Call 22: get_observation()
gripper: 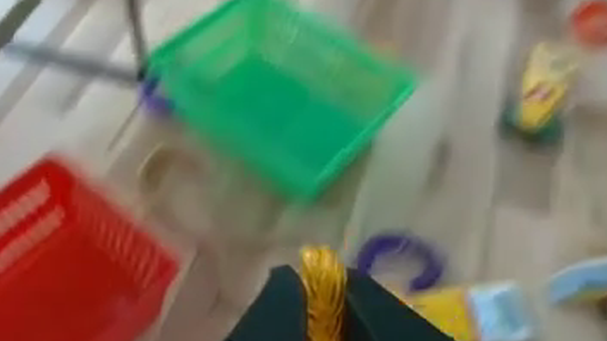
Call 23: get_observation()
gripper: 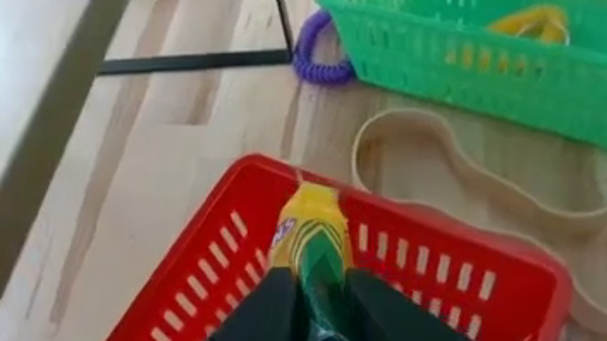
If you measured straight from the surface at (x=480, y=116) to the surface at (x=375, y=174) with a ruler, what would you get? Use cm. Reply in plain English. 4.8 cm
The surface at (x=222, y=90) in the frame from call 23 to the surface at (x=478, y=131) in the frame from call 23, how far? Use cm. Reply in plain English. Straight line: 10.8 cm.
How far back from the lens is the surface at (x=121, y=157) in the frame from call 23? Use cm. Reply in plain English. Close to 23.3 cm.
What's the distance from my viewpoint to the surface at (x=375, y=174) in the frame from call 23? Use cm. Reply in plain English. Its depth is about 21.3 cm.
